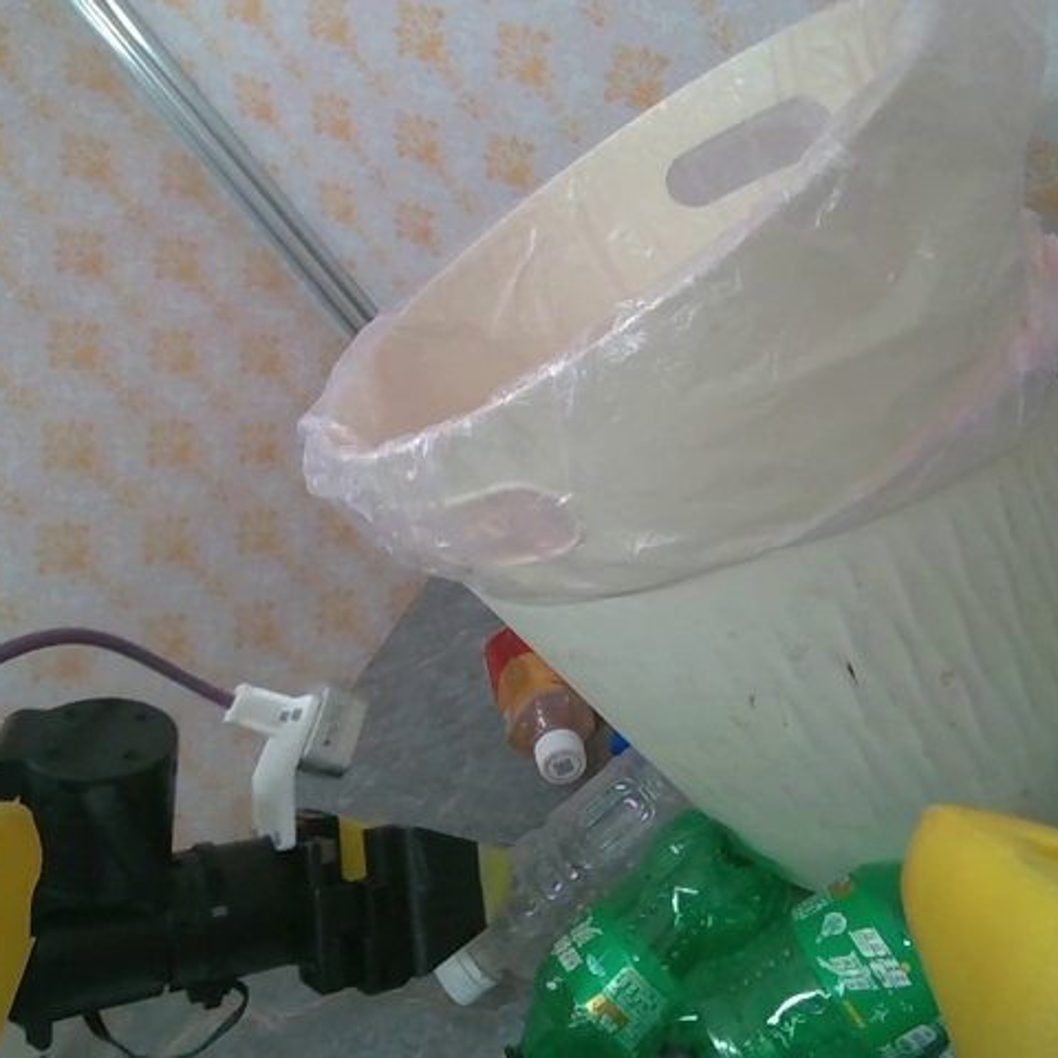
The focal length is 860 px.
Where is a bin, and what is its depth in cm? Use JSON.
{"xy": [724, 417], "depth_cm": 22.3}
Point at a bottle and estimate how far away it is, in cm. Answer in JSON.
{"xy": [547, 717], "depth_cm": 54.6}
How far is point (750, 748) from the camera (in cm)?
31.7
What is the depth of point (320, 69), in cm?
77.3
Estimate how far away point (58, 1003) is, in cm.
32.7
